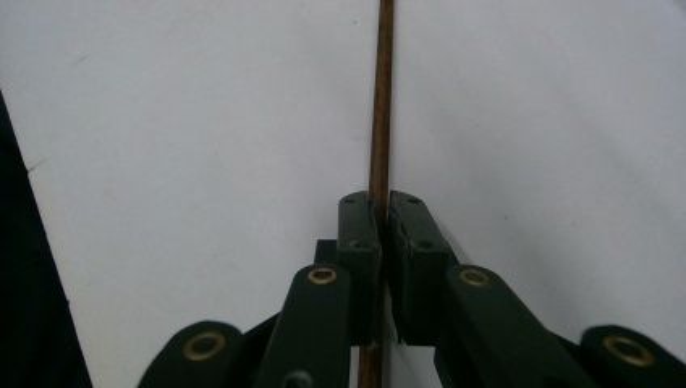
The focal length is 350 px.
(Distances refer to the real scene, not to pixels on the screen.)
The direct distance between the spot at (x=358, y=29) and the spot at (x=156, y=301) works out to five inches.
Given the spot at (x=156, y=301) and the spot at (x=358, y=29), the farther one from the lens is the spot at (x=358, y=29).
The estimated depth of the spot at (x=669, y=285) from the camera is four inches.
From where the picture was taken, the spot at (x=659, y=175) is about four inches away.
